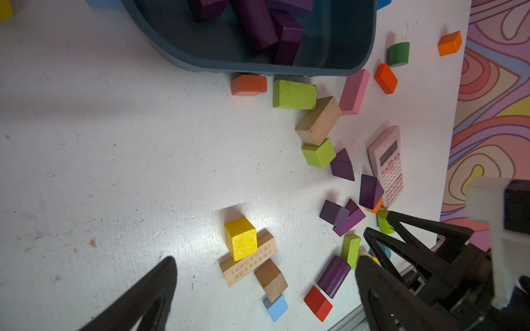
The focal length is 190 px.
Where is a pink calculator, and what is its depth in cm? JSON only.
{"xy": [383, 151], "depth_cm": 34.0}
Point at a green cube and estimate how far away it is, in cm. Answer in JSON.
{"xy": [398, 51], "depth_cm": 31.6}
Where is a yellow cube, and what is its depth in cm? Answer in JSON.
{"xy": [240, 231], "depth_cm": 20.8}
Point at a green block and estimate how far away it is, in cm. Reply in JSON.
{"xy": [293, 95], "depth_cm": 22.7}
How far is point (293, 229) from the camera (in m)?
0.281
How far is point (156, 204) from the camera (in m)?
0.184
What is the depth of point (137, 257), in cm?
18.3
